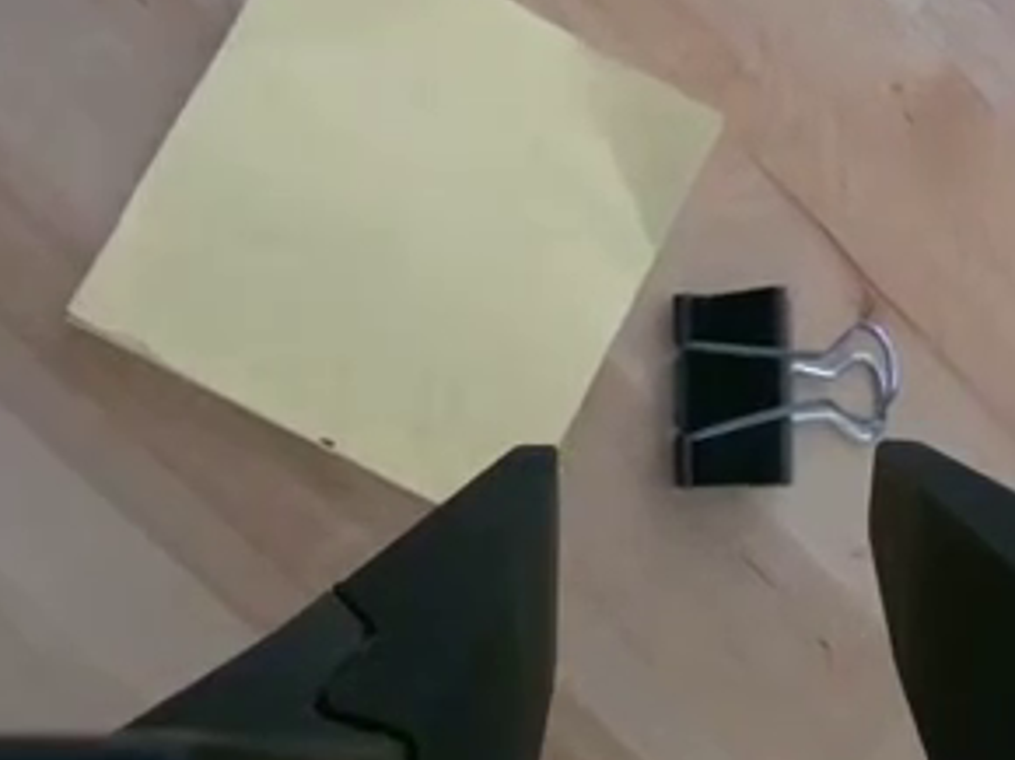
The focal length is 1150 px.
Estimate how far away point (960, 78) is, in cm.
22.1
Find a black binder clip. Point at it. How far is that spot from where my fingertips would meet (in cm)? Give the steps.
Where the fingertips would meet: at (742, 507), depth ≈ 10.9 cm
Black binder clip: at (743, 362), depth ≈ 19.0 cm
Ahead = object depth - fingertip depth = 19.0 - 10.9 = 8.1 cm
Right of the fingertips ≈ 0.8 cm
Down from the fingertips ≈ -1.0 cm
Straight-line distance = √(ahead² + right² + down²) = √(8.1² + 0.8² + (-1.0)²) = 8.2 cm
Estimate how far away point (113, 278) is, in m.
0.17
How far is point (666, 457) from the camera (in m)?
0.19
